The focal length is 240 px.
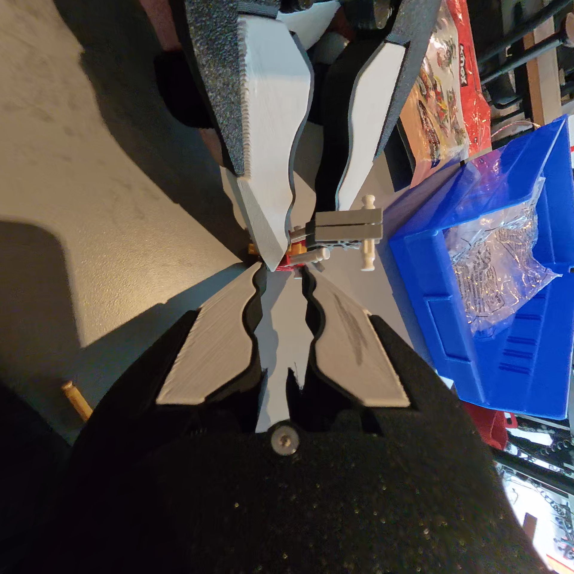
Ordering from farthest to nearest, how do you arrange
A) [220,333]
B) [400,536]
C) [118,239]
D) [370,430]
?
[118,239] → [220,333] → [370,430] → [400,536]

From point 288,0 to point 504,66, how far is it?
1498 mm

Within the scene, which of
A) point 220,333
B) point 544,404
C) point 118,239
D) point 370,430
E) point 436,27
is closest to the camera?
point 370,430

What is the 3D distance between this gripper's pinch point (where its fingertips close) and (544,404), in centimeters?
28.3

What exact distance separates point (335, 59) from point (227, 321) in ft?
0.380

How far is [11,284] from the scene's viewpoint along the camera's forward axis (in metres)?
0.091

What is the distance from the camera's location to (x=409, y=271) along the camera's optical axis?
9.29 inches

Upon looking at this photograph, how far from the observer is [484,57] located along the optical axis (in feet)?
2.941

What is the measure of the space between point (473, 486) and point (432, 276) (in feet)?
0.626

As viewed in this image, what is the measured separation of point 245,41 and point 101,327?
118mm

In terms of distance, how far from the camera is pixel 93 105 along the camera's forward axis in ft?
0.351

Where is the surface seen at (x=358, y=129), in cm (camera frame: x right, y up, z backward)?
(3.0, 6.6, -10.1)

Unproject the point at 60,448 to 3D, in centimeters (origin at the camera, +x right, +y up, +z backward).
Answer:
(-8.6, -6.2, -9.2)

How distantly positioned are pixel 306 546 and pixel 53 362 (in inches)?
4.51

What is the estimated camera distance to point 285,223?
0.366 ft

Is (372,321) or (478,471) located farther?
(372,321)

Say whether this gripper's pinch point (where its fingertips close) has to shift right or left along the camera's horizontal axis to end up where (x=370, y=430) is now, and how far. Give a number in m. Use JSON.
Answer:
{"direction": "right", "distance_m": 0.021}

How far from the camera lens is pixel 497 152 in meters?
0.313

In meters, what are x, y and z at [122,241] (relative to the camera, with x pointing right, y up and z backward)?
(-0.077, 0.021, -0.112)

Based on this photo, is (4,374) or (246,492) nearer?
(246,492)

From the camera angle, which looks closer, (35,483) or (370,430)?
(370,430)

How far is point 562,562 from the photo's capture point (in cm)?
299.8

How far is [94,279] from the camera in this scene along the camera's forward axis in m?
0.106

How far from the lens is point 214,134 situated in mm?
102

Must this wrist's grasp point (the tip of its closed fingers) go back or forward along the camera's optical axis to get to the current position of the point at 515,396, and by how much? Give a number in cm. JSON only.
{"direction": "forward", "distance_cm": 9.1}

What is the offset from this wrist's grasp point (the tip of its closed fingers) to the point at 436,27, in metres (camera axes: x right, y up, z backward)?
(0.185, 0.307, -0.147)

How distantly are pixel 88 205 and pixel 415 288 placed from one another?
0.845 ft
